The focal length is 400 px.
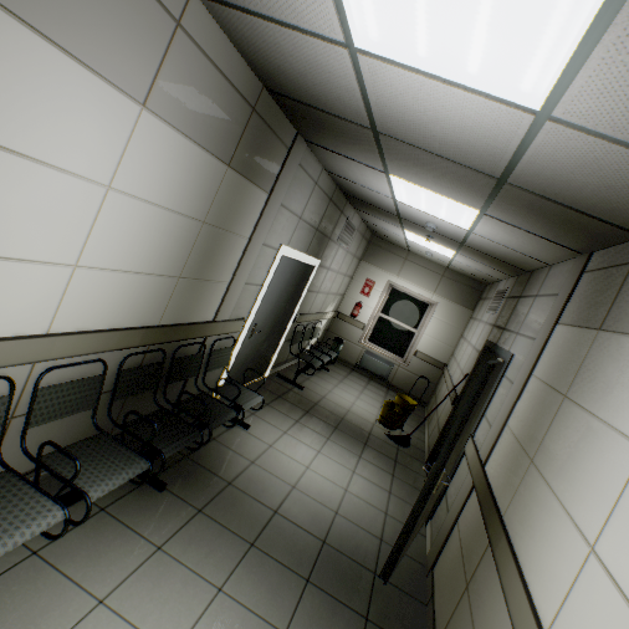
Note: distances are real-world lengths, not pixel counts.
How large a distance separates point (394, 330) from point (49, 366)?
8184mm

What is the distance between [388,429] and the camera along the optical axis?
7.06 meters

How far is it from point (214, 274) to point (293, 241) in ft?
5.54

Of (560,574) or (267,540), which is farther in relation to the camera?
(267,540)

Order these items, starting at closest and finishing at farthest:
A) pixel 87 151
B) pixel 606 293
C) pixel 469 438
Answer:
pixel 87 151, pixel 606 293, pixel 469 438

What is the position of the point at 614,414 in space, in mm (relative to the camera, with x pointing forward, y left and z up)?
(1964, -1553, -514)

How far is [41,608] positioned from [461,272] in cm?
857

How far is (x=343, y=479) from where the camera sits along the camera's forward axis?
4.79 metres

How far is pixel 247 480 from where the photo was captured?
13.2 ft

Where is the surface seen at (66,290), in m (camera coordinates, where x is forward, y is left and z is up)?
(2.45, 1.44, 0.15)

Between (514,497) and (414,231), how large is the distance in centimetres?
460

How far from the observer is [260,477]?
414cm

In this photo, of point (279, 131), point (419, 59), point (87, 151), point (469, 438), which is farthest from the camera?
point (469, 438)

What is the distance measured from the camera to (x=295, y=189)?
457 centimetres

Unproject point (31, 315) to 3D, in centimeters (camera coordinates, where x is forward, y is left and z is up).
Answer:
(233, 155, 1)

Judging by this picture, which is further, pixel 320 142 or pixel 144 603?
pixel 320 142

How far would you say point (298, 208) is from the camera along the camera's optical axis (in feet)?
16.1

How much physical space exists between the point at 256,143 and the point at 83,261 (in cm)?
176

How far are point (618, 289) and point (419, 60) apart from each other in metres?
2.01

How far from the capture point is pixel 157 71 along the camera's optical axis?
225cm

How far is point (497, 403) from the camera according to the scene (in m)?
4.04

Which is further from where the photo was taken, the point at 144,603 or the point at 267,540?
the point at 267,540

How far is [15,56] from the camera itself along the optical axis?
1.66 metres
